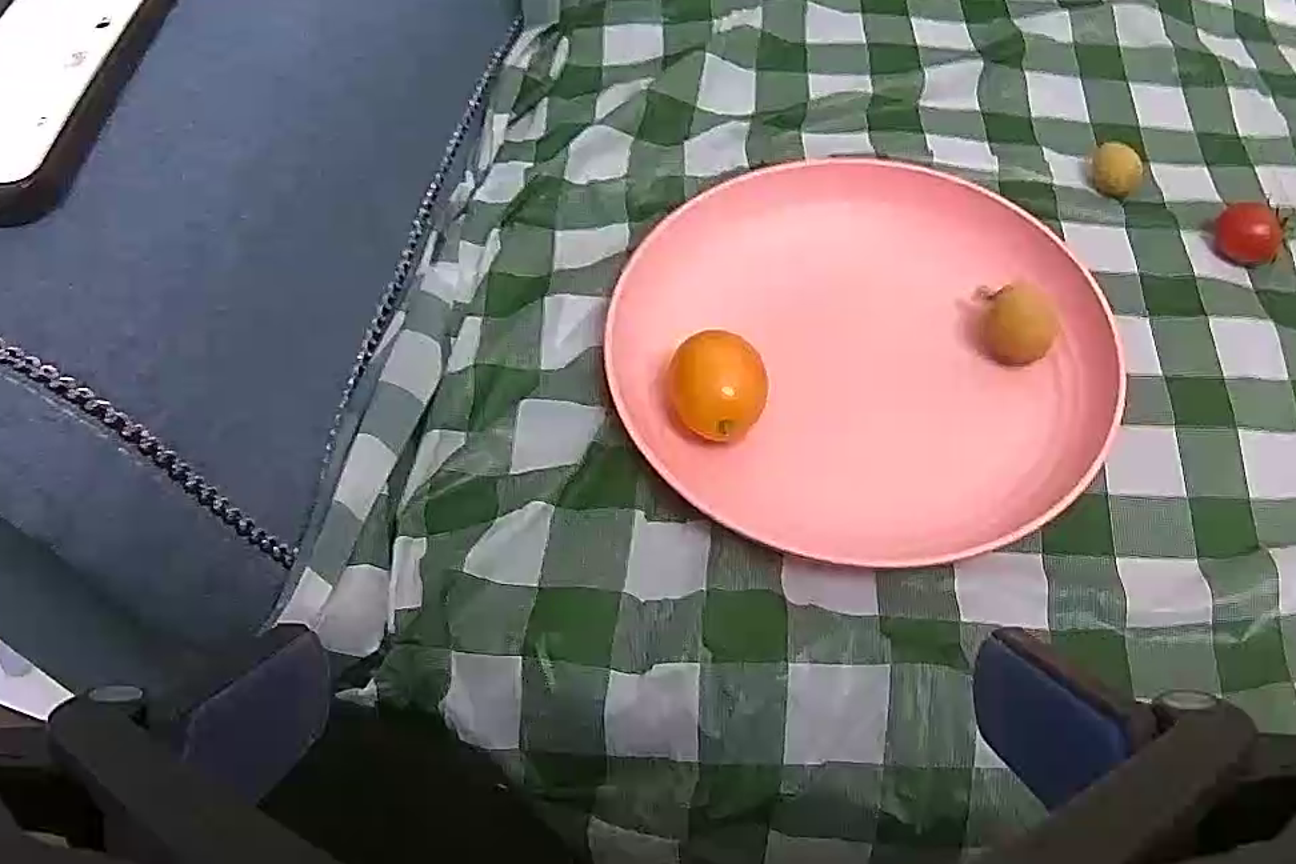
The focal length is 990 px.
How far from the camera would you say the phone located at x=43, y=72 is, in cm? Maybe 27.5 cm.
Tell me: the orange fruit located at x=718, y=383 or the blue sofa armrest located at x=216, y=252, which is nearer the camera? The blue sofa armrest is the nearer one.
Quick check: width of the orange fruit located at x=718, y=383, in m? Roughly 0.038 m.
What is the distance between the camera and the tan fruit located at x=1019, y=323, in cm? The depth is 37.6 cm.
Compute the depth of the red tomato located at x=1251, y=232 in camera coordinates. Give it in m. The camera is 0.403 m from the red tomato located at x=1251, y=232.
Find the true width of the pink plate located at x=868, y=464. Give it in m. roughly 0.202 m
